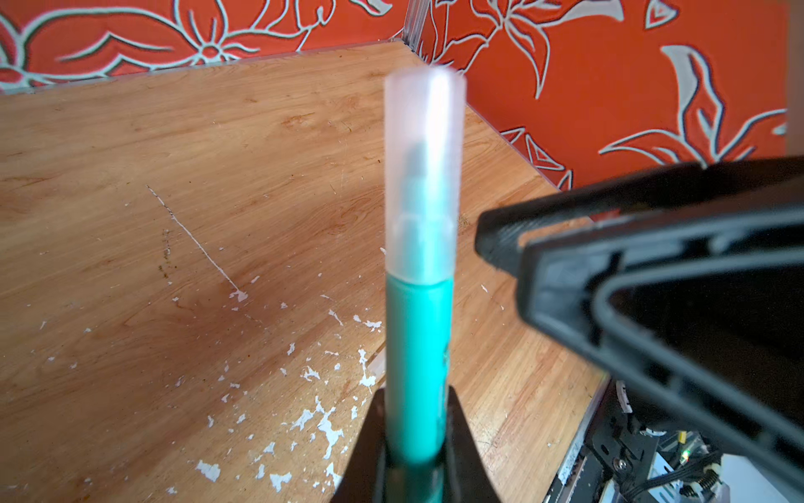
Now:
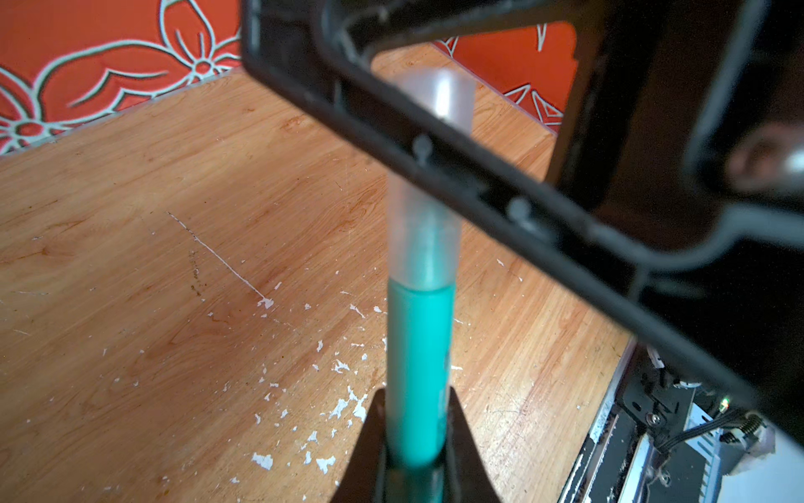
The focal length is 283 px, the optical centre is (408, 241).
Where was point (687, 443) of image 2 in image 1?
[650, 492]
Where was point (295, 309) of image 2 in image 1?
[270, 306]
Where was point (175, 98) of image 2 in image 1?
[175, 75]
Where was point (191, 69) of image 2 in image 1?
[198, 51]
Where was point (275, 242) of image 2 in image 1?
[259, 234]
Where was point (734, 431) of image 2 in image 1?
[693, 485]
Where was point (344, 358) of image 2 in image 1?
[315, 365]
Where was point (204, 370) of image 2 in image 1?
[158, 359]
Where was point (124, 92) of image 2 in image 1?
[122, 59]
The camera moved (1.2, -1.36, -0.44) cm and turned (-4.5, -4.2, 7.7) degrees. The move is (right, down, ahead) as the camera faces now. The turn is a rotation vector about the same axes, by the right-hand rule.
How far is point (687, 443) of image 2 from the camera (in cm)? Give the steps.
Match in image 1: (650, 492)
Lens distortion: small, but non-square pixels can throw off triangulation
Estimated depth ≈ 32.0 cm
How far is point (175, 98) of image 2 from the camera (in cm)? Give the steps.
Match in image 1: (175, 75)
Lens distortion: small, but non-square pixels can throw off triangulation
Estimated depth ≈ 43.9 cm
